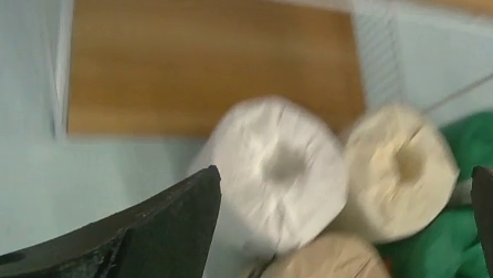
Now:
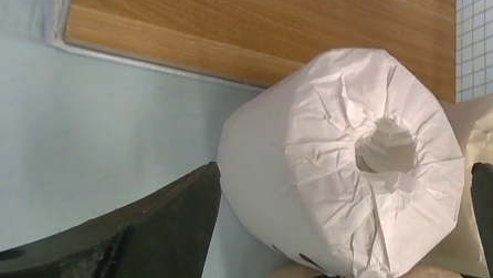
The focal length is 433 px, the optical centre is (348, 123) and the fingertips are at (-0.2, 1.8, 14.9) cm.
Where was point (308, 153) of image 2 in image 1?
[229, 174]
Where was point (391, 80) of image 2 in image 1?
[281, 117]
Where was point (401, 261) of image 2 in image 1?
[305, 232]
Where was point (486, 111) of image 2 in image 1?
[360, 124]
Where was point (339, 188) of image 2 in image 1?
[253, 192]
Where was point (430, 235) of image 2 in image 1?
[325, 213]
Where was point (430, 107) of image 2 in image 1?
[313, 130]
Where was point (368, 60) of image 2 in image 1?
[263, 107]
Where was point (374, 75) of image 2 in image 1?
[268, 117]
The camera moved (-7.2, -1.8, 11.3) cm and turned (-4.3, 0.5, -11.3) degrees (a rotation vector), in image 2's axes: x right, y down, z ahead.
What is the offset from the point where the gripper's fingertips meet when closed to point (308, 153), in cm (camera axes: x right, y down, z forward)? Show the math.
In image 1: (229, 174)
Lens distortion: small
Corrected for the turn = (229, 174) rotated by (4.3, -0.5, 11.3) degrees = (221, 117)
Parallax in x = 221 - 308 = -87 px
Pixels from centre = 221 - 348 = -127 px
Depth = (focal length * move right - pixels from centre * move ahead) / parallax = (433 * (-7.2) - (-127) * 11.3) / (-87) = (-3117.6 - (-1435.1)) / (-87) = -1682.5 / (-87) = 19.3 cm
Right of the camera = (x - centre x) * depth / focal length = (308 - 348) * 19.3 / 433 = -1.8 cm
Down from the camera = (y - centre y) * depth / focal length = (153 - 123) * 19.3 / 433 = 1.3 cm
Offset = (right, down, depth) - fingertips = (-1.8, 1.3, 19.3) - (-0.2, 1.8, 14.9) = (-1.6, -0.5, 4.4) cm
Would closing now pinch that exact spot? no
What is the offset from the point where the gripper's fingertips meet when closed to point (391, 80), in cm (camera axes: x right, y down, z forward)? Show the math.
In image 1: (281, 117)
Lens distortion: small
Corrected for the turn = (281, 117) rotated by (4.3, -0.5, 11.3) degrees = (283, 71)
Parallax in x = 283 - 391 = -108 px
Pixels from centre = 283 - 348 = -65 px
Depth = (focal length * move right - pixels from centre * move ahead) / parallax = (433 * (-7.2) - (-65) * 11.3) / (-108) = (-3117.6 - (-734.5)) / (-108) = -2383.1 / (-108) = 22.1 cm
Right of the camera = (x - centre x) * depth / focal length = (391 - 348) * 22.1 / 433 = 2.2 cm
Down from the camera = (y - centre y) * depth / focal length = (80 - 123) * 22.1 / 433 = -2.2 cm
Offset = (right, down, depth) - fingertips = (2.2, -2.2, 22.1) - (-0.2, 1.8, 14.9) = (2.4, -4.0, 7.2) cm
Would closing now pinch that exact spot? no
